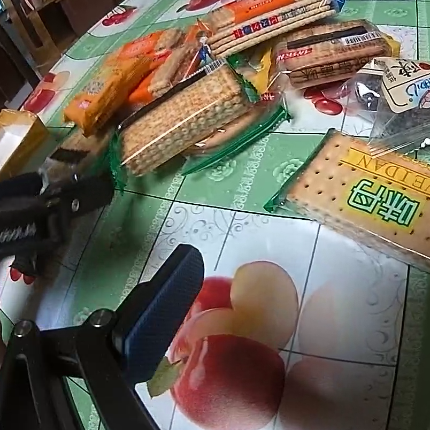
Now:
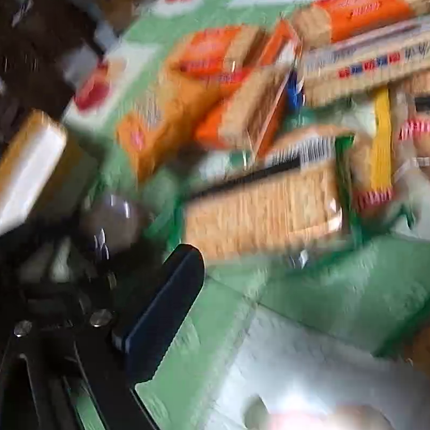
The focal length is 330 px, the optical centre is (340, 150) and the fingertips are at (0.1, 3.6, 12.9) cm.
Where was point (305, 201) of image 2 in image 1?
[213, 86]
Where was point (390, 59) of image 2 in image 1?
[271, 21]
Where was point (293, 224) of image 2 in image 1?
[207, 98]
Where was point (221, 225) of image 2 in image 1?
[152, 125]
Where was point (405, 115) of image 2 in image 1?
[279, 53]
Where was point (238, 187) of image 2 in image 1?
[163, 101]
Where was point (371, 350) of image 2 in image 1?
[262, 205]
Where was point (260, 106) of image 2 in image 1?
[179, 67]
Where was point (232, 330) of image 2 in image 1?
[154, 225]
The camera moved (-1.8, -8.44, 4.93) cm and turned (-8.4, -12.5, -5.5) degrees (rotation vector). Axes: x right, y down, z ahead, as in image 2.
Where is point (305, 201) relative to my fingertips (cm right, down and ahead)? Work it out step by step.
Match in image 1: (213, 86)
Lens distortion: noticeable, but triangulation still works here
With the camera's turn undone = (213, 86) rotated by (8.4, 12.5, 5.5) degrees = (296, 30)
Disparity in y = 30 - 201 = -171 px
Pixels from centre = 30 - 150 = -120 px
Depth = (focal length * move down - pixels from centre * move ahead) / disparity = (330 * (-8.44) - (-120) * 4.93) / (-171) = (-2785.2 - (-591.6)) / (-171) = -2193.6 / (-171) = 12.8 cm
Right of the camera = (x - centre x) * depth / focal length = (305 - 340) * 12.8 / 330 = -1.4 cm
Down from the camera = (y - centre y) * depth / focal length = (201 - 150) * 12.8 / 330 = 2.0 cm
Offset = (right, down, depth) - fingertips = (-1.4, 2.0, 12.8) - (0.1, 3.6, 12.9) = (-1.5, -1.6, -0.1) cm
Is that point where the fingertips would close? maybe
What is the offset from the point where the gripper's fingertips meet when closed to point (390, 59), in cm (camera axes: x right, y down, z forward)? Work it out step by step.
Match in image 1: (271, 21)
Lens distortion: too large to triangulate
Depth: about 17.5 cm
Right of the camera: about 2.8 cm
Down from the camera: about -5.0 cm
Offset = (right, down, depth) - fingertips = (2.8, -5.0, 17.5) - (0.1, 3.6, 12.9) = (2.7, -8.6, 4.6) cm
Is that point where the fingertips would close? no
